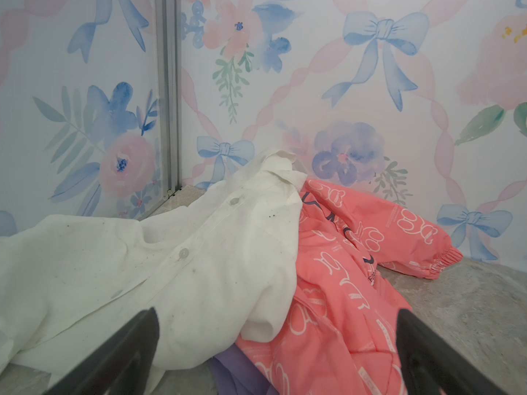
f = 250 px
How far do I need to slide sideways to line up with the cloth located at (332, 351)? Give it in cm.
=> Right 4.7 cm
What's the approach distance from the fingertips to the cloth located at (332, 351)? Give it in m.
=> 0.055 m
